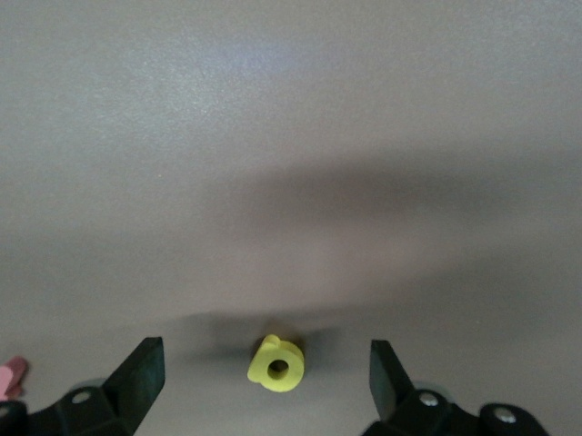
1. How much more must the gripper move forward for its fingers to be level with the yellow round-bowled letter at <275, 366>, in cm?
1.3 centimetres
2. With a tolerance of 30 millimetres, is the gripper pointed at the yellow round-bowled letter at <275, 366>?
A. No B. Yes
B
